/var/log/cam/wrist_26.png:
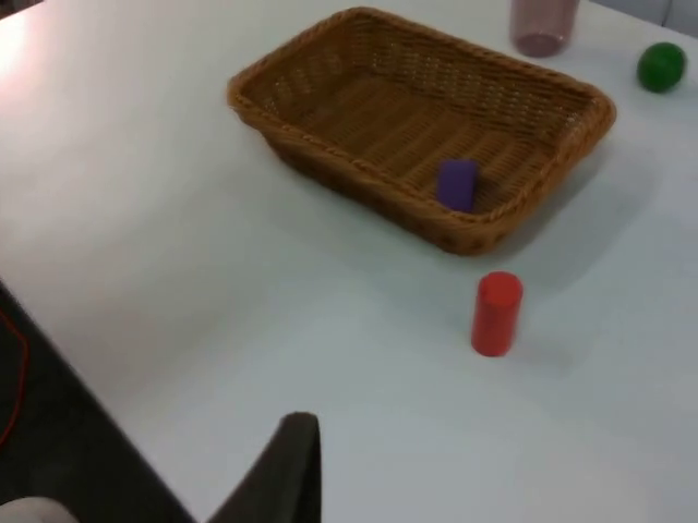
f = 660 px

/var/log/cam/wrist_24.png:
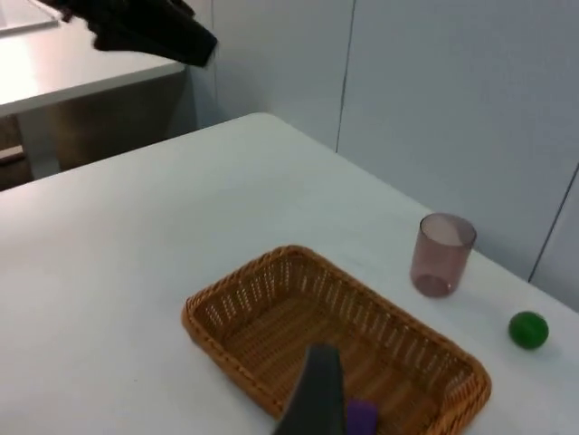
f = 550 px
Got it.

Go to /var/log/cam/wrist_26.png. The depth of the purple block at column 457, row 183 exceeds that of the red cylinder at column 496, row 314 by 11 cm.
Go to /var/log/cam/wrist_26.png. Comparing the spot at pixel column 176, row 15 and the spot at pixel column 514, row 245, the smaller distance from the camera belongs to the spot at pixel column 514, row 245.
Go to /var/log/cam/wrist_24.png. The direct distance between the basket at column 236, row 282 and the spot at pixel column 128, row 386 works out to 16 cm.
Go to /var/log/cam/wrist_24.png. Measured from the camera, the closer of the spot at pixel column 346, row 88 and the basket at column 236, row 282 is the basket at column 236, row 282.
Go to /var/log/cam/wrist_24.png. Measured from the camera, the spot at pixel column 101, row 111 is 132 cm away.
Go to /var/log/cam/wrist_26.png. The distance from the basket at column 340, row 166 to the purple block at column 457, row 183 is 9 cm.
